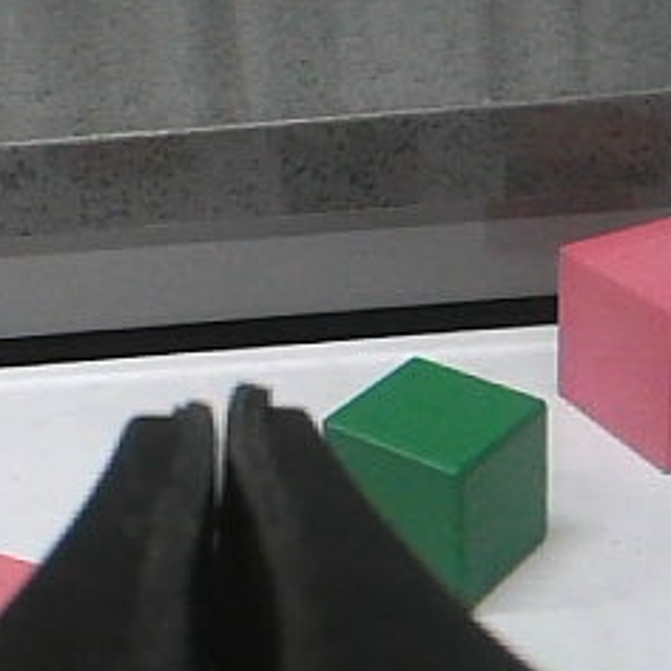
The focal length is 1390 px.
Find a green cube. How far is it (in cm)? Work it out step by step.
Position in the image: (444, 447)
Edge pixels: (385, 379), (538, 540)
Size in pixels = √((538 − 385)² + (540 − 379)²) = 222 px
Actual size ≈ 6.6 cm
Depth = focal length × actual size / size in pixels = 1390 × 6.6 / 222 = 41.3 cm
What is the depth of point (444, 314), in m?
0.574
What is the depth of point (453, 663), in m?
0.078
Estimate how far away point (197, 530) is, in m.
0.102
